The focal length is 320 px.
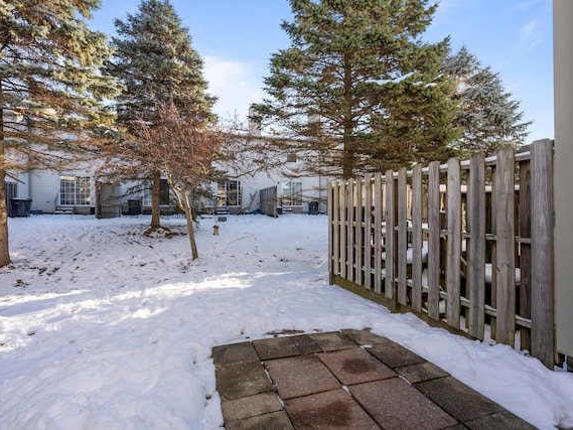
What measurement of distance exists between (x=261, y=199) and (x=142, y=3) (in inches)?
463

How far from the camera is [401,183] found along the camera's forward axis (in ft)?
12.5

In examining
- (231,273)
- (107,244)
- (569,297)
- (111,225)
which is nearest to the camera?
(569,297)

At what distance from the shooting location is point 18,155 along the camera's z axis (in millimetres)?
8107

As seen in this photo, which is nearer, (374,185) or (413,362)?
(413,362)

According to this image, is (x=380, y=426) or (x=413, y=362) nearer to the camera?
(x=380, y=426)

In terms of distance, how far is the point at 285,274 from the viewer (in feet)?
21.6

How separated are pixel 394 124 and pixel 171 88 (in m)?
8.25

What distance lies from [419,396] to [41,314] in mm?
4588

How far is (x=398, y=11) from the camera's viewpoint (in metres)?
8.30

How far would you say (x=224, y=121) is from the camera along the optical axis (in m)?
11.5

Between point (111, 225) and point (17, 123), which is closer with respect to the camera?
point (17, 123)

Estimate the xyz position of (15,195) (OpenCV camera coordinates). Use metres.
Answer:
(-14.22, -1.00, 16.90)

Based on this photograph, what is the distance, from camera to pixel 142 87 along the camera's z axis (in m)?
11.3

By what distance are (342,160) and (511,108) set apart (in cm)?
942

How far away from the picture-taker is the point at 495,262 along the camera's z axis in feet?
8.78

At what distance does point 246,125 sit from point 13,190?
13561 millimetres

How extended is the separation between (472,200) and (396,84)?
5138 millimetres

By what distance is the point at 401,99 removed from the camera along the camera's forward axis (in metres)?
7.28

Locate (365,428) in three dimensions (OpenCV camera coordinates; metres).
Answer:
(0.45, 1.21, 1.83)

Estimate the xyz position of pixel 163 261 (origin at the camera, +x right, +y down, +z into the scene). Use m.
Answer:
(-3.33, 1.26, 8.73)

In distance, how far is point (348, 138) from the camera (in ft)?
25.5

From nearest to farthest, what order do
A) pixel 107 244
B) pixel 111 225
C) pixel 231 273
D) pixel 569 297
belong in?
pixel 569 297 < pixel 231 273 < pixel 107 244 < pixel 111 225
